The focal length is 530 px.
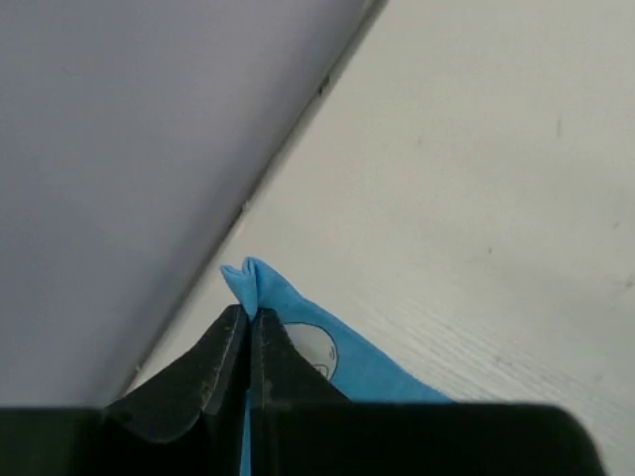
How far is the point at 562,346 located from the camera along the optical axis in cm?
37.0

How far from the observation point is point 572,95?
421 millimetres

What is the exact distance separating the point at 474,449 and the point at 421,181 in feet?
1.341

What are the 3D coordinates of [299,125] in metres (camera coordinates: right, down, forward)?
(-0.016, -0.101, 0.478)

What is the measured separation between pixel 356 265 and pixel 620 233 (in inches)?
7.30

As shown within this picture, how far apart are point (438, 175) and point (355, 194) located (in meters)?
0.067

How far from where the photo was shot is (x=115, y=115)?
1.138 ft

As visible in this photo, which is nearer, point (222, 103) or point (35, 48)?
point (35, 48)

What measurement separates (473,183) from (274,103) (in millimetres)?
198

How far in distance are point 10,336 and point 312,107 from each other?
30.9cm

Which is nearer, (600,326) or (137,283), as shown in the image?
(600,326)

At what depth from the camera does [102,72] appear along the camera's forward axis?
321 millimetres

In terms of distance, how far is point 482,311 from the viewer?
38.9 centimetres

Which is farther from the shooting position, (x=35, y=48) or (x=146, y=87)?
(x=146, y=87)

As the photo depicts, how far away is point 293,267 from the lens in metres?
0.436

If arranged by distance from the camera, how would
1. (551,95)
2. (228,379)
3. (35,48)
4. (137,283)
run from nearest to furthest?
1. (228,379)
2. (35,48)
3. (551,95)
4. (137,283)

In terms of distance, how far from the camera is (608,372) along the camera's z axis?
35.9cm

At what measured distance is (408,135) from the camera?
44.6cm

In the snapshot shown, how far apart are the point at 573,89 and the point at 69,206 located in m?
0.381

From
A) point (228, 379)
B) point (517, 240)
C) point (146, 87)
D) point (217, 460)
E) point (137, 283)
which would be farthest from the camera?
point (137, 283)

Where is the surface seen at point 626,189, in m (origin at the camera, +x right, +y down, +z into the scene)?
(0.217, -0.034, 0.392)

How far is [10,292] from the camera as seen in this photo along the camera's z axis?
0.337m

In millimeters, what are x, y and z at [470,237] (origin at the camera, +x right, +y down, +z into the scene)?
(114, 0, 408)
